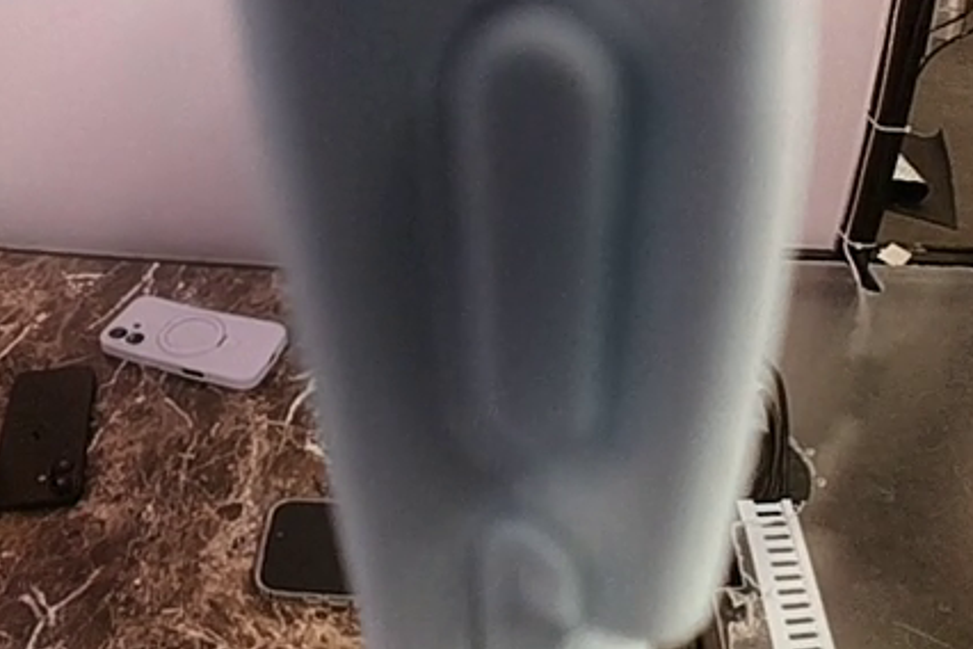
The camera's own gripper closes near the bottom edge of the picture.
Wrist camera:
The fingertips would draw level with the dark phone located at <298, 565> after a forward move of 246 mm.
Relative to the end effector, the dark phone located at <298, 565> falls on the left.
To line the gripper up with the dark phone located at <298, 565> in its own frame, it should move 105 mm left and 268 mm down.
